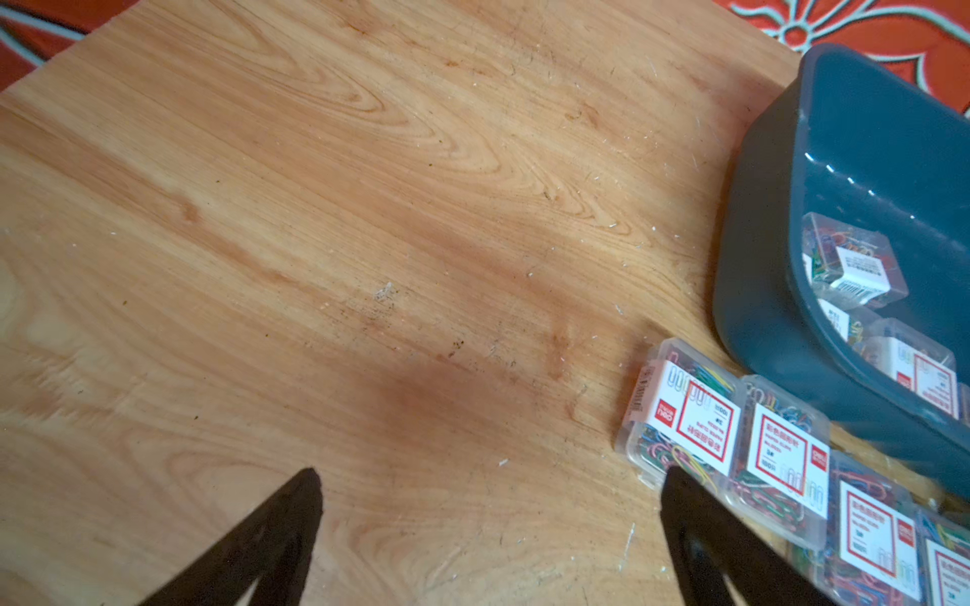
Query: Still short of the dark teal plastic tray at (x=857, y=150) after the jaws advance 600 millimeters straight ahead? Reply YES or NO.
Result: NO
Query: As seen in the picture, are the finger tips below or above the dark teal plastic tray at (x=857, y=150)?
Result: below
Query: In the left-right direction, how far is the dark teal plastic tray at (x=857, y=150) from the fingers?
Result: 0.307 meters right
